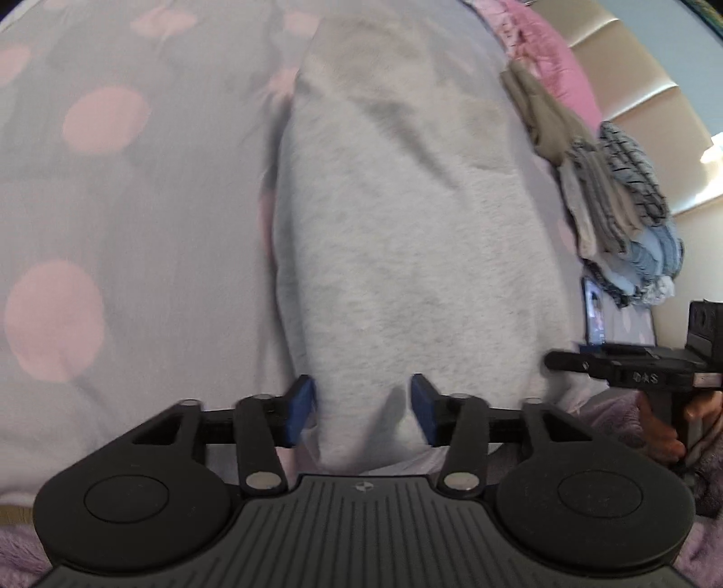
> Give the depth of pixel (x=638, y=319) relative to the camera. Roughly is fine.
Estimated at 29 inches.
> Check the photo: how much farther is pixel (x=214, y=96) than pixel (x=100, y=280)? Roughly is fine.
by 3 inches
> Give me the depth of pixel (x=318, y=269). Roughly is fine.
About 7 inches from the camera.
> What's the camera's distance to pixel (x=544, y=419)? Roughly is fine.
3 inches.
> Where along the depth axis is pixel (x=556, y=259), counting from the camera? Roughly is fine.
The depth is 18 inches.
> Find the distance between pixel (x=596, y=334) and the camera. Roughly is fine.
Depth: 19 inches.
